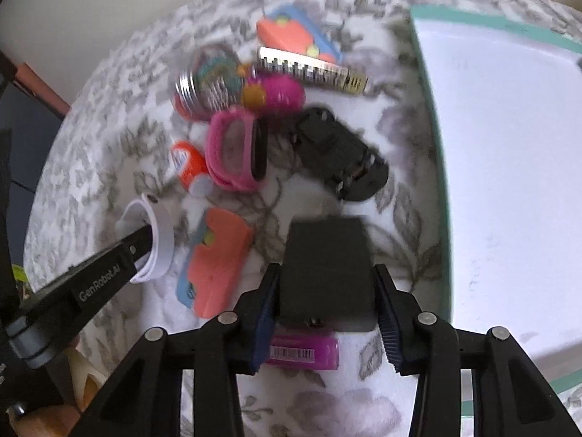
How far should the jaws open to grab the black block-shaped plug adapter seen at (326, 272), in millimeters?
39

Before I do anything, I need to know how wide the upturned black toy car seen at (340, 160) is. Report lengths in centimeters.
3.5

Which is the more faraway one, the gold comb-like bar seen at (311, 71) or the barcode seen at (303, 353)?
gold comb-like bar

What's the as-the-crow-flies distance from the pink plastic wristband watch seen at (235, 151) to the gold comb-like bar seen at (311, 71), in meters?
0.086

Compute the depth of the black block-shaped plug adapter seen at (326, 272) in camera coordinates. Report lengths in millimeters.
102

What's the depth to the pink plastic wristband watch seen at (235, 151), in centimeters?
19.1

